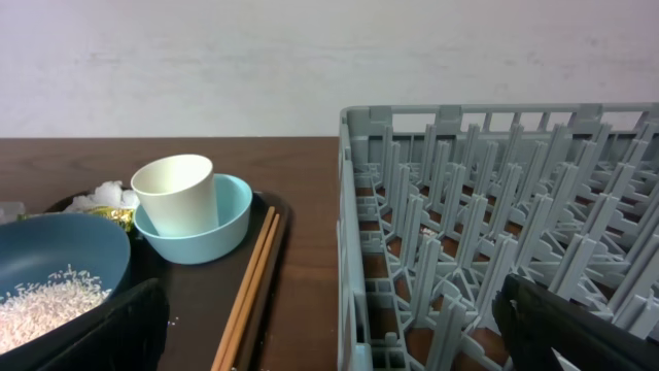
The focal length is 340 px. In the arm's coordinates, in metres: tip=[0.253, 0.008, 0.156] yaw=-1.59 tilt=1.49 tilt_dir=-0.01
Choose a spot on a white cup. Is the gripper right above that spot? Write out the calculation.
White cup: pixel (179, 220)
Where the gripper would land: below the picture
Gap right in the picture ≈ -0.143 m
Gap up in the picture ≈ 0.188 m
Picture right, in the arm's axes = (cos(yaw), sin(yaw)) = (cos(-1.59), sin(-1.59)) = (-0.019, -1.000)
Picture up, in the arm's axes = (-sin(yaw), cos(yaw)) = (1.000, -0.019)
Move = gap right × picture right + gap up × picture up = -0.143 × (-0.019, -1.000) + 0.188 × (1.000, -0.019) = (0.191, 0.139) m
New position = tip + move = (0.253, 0.008) + (0.191, 0.139) = (0.444, 0.147) m
Distance to move = √(0.191² + 0.139²) = 0.236 m
Lined up (within 0.02 m)? 0.236 ≥ 0.02, so no
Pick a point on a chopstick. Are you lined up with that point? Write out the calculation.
Chopstick: pixel (252, 263)
Where the gripper would land: below the picture
Gap right in the picture ≈ -0.081 m
Gap up in the picture ≈ 0.185 m
Picture right, in the arm's axes = (cos(yaw), sin(yaw)) = (cos(-1.59), sin(-1.59)) = (-0.019, -1.000)
Picture up, in the arm's axes = (-sin(yaw), cos(yaw)) = (1.000, -0.019)
Move = gap right × picture right + gap up × picture up = -0.081 × (-0.019, -1.000) + 0.185 × (1.000, -0.019) = (0.187, 0.077) m
New position = tip + move = (0.253, 0.008) + (0.187, 0.077) = (0.440, 0.085) m
Distance to move = √(0.187² + 0.077²) = 0.202 m
Lined up (within 0.02 m)? 0.202 ≥ 0.02, so no
